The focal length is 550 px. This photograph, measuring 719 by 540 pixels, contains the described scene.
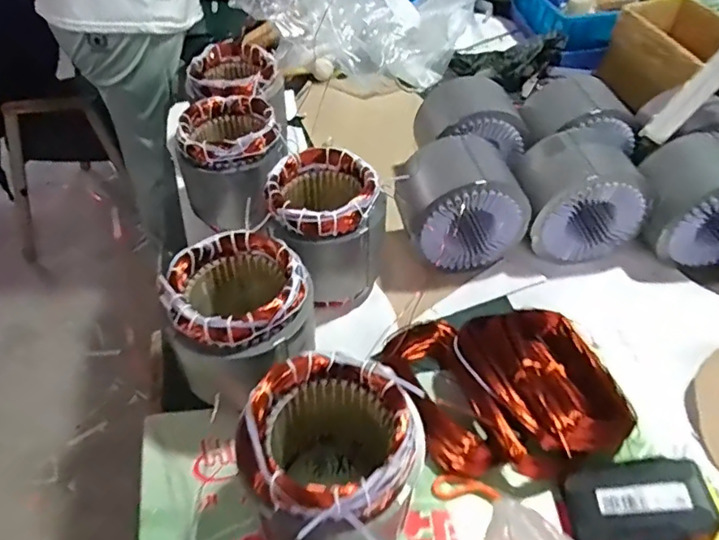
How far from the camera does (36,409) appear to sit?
1.571m

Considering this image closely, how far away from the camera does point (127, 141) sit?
4.619ft

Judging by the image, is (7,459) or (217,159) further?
(7,459)

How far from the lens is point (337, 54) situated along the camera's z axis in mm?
1236

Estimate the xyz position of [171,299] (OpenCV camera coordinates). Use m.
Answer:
(-0.182, 0.029, 0.520)

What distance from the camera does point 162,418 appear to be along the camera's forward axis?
59.9cm

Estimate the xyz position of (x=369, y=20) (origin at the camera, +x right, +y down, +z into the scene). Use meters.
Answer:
(0.019, -0.527, 1.157)

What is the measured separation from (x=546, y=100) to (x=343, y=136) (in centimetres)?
39.9

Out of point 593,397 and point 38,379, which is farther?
point 38,379

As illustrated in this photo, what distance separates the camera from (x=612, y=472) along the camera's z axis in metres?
0.558

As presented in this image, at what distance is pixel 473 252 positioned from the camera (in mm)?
755

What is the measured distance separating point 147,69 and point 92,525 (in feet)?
3.703

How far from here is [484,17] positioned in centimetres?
143.0

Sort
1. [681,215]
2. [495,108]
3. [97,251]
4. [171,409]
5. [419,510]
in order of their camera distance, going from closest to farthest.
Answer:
[419,510] < [171,409] < [681,215] < [495,108] < [97,251]

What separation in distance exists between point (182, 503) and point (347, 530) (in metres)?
0.230

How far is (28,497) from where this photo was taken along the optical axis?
1.422 metres

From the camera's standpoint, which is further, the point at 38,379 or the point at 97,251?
the point at 97,251

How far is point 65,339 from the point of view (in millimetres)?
1728

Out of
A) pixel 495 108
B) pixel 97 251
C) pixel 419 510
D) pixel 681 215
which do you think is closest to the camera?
pixel 419 510

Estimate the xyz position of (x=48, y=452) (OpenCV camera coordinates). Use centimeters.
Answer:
(-87.9, 51.5, 149.6)

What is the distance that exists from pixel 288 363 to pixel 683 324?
1.766 ft

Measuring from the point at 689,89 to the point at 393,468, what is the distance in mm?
661

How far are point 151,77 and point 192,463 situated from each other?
3.291 ft
